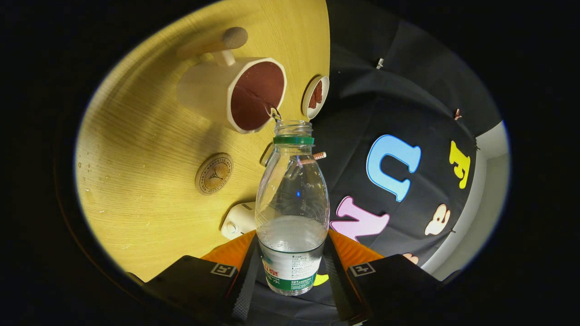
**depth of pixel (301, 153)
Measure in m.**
0.106 m.

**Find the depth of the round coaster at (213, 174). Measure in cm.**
24.6 cm.

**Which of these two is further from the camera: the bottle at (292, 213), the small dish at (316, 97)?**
The small dish.

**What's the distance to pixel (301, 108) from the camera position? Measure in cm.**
51.7 cm.

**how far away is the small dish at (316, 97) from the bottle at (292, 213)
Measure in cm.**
56.4 cm.

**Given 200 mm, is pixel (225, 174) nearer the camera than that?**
No.

